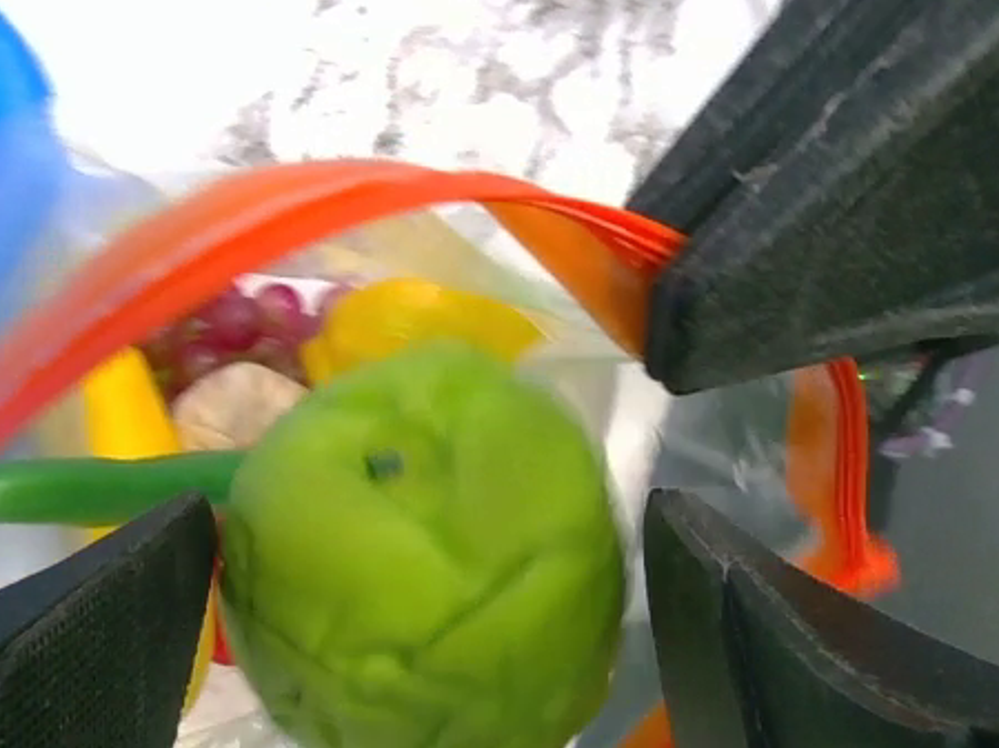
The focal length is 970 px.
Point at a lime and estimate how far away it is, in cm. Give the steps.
Position in the image: (425, 569)
Edges: (278, 423), (582, 727)
Apparent size = sqrt((582 - 278)^2 + (727 - 423)^2) = 430 px
Physical size: about 5.9 cm
Distance from the camera = focal length * physical size / apparent size = 970 * 5.9 / 430 = 13.3 cm
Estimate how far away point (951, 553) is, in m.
0.469
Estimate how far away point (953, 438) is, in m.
0.490
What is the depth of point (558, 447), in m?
0.132
